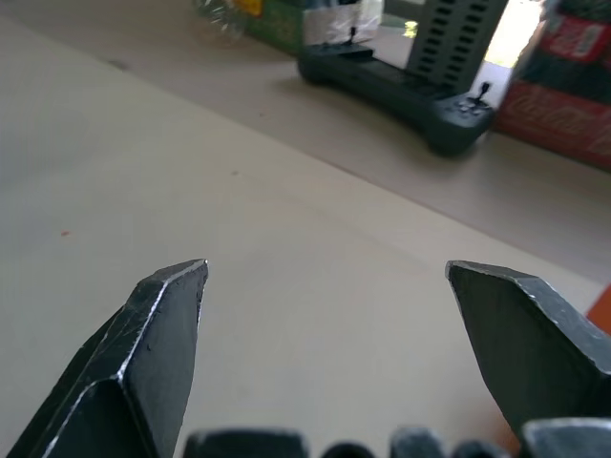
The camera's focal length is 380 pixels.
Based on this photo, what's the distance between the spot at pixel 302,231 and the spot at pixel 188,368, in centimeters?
14.6 centimeters
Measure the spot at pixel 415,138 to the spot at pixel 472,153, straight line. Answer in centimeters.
4.9 centimeters
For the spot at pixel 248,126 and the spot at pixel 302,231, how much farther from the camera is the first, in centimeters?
8.2 centimeters
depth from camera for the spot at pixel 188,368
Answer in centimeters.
8.5 centimeters
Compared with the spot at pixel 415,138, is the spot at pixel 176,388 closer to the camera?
yes
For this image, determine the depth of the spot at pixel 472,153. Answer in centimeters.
31.6 centimeters
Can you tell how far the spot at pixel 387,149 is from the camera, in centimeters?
30.7 centimeters
